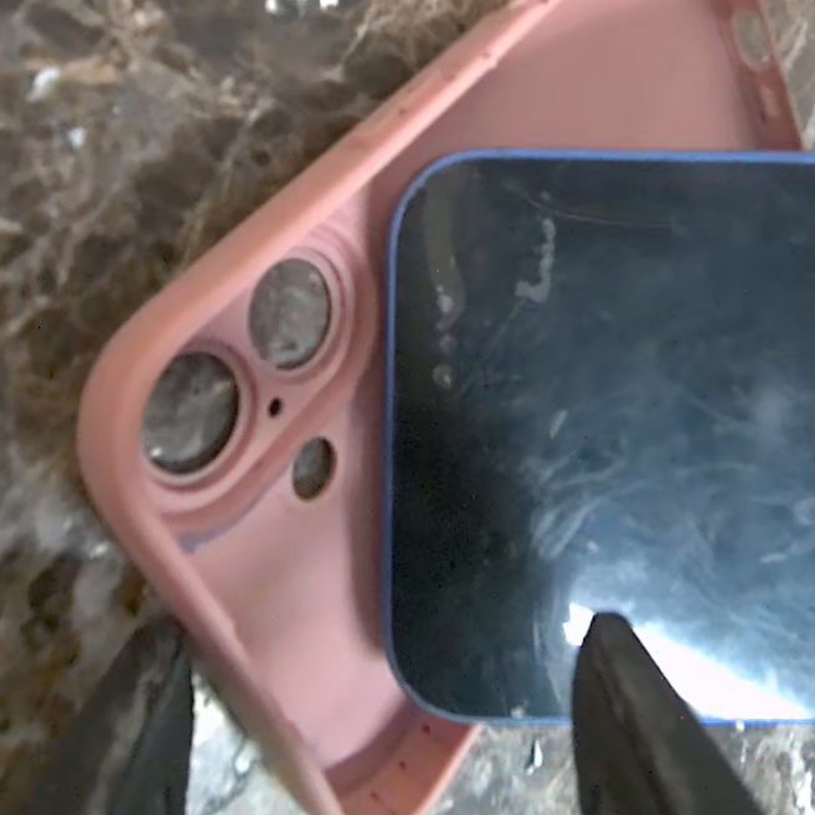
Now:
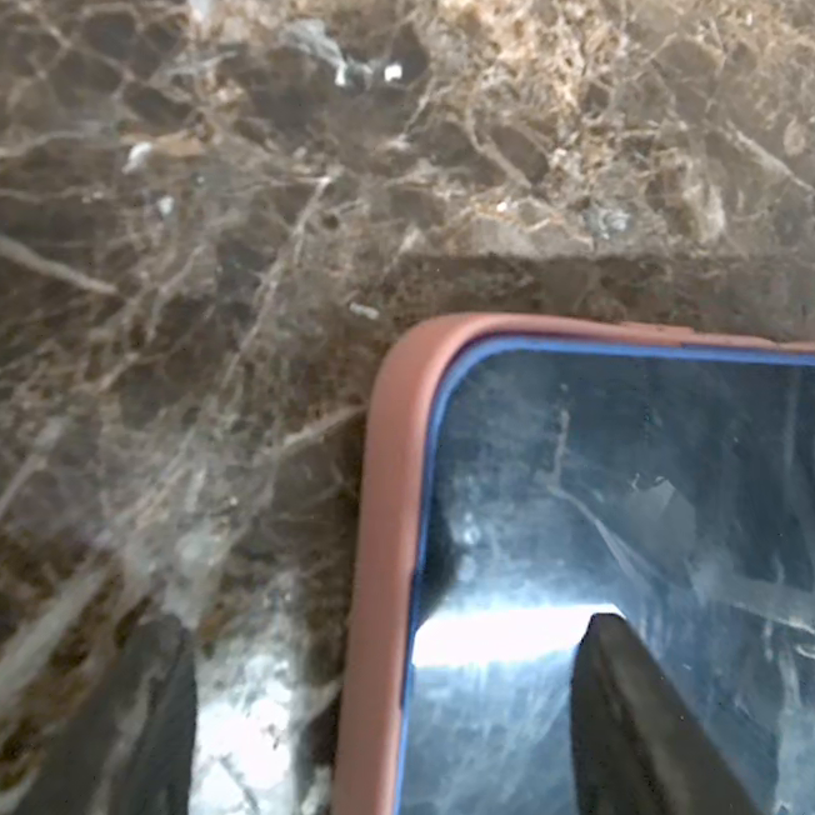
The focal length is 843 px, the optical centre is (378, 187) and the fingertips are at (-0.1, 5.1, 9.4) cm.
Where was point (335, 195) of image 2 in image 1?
[266, 129]
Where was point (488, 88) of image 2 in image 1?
[430, 18]
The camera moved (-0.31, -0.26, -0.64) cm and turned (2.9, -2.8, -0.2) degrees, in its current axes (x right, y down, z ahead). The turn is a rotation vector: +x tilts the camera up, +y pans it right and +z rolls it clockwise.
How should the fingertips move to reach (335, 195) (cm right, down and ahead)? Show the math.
In image 1: (266, 129)
Lens distortion: small
With the camera's turn undone = (266, 129) rotated by (-2.9, 2.8, 0.2) degrees = (308, 172)
Shift in x = 308 - 335 = -27 px
Pixels from centre = 308 - 378 = -70 px
Depth = (focal length * move right - pixels from centre * move ahead) / shift = (843 * (-0.31) - (-70) * (-0.64)) / (-27) = (-261.33 - 44.8) / (-27) = -306.13 / (-27) = 11.3 cm
Right of the camera = (x - centre x) * depth / focal length = (335 - 378) * 11.3 / 843 = -0.6 cm
Down from the camera = (y - centre y) * depth / focal length = (195 - 187) * 11.3 / 843 = 0.1 cm
Offset = (right, down, depth) - fingertips = (-0.6, 0.1, 11.3) - (-0.1, 5.1, 9.4) = (-0.5, -5.0, 1.9) cm
Between the fingers? no
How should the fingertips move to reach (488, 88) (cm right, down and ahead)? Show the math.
In image 1: (430, 18)
Lens distortion: small, but non-square pixels can throw off triangulation
Depth: about 13.4 cm
Right of the camera = (x - centre x) * depth / focal length = (488 - 378) * 13.4 / 843 = 1.7 cm
Down from the camera = (y - centre y) * depth / focal length = (88 - 187) * 13.4 / 843 = -1.6 cm
Offset = (right, down, depth) - fingertips = (1.7, -1.6, 13.4) - (-0.1, 5.1, 9.4) = (1.8, -6.7, 4.0) cm
Between the fingers? no
